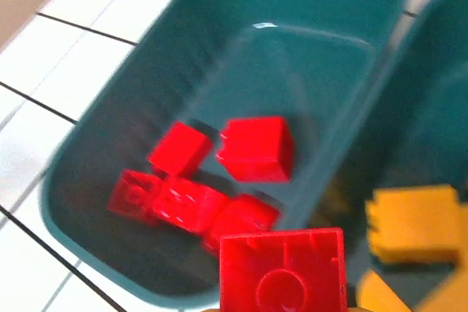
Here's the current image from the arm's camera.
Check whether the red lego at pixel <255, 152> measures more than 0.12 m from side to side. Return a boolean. False
